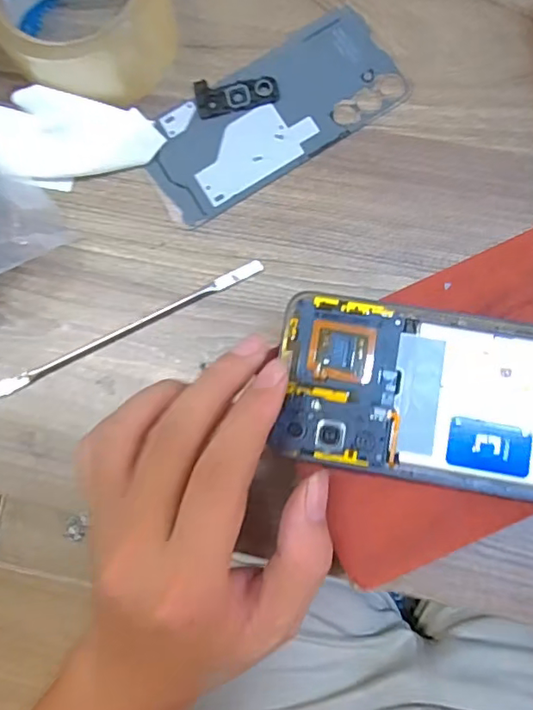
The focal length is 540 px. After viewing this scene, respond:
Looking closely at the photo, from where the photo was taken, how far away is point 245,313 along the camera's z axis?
0.298 m

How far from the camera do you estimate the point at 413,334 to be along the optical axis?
0.789 ft

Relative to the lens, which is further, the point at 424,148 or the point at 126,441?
the point at 424,148

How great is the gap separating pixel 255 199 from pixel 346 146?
0.196 feet

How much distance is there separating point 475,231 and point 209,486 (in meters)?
0.200

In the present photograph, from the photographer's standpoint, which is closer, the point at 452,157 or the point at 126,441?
the point at 126,441

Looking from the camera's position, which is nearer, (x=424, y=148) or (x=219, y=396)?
(x=219, y=396)

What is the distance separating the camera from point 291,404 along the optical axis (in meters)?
0.241

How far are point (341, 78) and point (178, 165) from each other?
10.7cm

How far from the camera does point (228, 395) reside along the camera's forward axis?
8.53 inches

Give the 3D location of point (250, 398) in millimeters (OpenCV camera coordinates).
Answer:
(-7, 17, 215)

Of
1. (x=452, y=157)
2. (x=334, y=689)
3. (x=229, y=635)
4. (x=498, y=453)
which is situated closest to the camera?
(x=229, y=635)

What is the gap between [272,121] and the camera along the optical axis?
30.7 cm

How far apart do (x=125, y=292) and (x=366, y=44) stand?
200 mm

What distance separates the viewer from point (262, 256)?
29.9 centimetres

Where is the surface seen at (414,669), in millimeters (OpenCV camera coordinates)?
(111, 237, 408)

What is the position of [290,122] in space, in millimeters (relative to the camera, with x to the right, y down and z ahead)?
(14, -133, 306)

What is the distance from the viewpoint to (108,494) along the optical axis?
8.29 inches

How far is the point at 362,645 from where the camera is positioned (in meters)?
0.429

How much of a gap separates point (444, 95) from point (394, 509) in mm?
231

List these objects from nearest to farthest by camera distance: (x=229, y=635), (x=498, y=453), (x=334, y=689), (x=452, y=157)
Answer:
1. (x=229, y=635)
2. (x=498, y=453)
3. (x=452, y=157)
4. (x=334, y=689)

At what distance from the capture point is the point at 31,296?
12.05 inches

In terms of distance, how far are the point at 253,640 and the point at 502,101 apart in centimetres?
30.7
